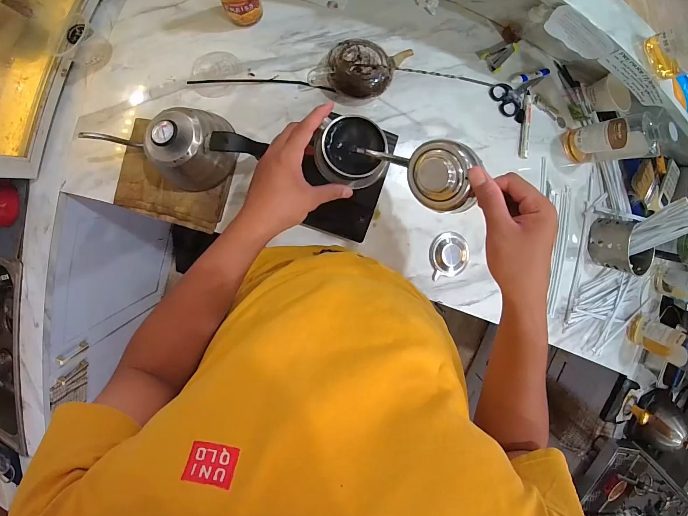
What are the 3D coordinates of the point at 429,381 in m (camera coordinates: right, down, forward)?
(0.073, 0.098, 0.276)

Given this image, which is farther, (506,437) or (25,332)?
(25,332)

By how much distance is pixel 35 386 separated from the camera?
54.9 cm

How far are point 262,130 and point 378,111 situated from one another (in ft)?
0.62

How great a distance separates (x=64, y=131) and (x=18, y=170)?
0.12m

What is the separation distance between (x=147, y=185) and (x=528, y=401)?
24.64 inches

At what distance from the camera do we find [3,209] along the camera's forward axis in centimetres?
46.8

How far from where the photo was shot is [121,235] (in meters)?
0.88

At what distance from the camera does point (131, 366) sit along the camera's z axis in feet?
1.07

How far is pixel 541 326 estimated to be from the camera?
0.30 metres

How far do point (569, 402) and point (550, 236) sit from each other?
80.8 cm

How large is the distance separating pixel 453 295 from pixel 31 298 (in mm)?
841

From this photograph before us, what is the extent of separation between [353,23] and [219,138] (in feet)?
1.12

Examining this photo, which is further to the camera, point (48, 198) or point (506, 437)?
point (48, 198)

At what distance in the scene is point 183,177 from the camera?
0.49m

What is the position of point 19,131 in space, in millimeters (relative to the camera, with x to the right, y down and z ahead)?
(-547, -251, 406)

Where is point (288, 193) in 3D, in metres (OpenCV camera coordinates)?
(-0.061, -0.073, 0.396)

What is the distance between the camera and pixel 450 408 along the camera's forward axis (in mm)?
245

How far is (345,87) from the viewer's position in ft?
1.67

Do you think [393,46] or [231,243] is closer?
[231,243]

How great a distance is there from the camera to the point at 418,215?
58.7 centimetres
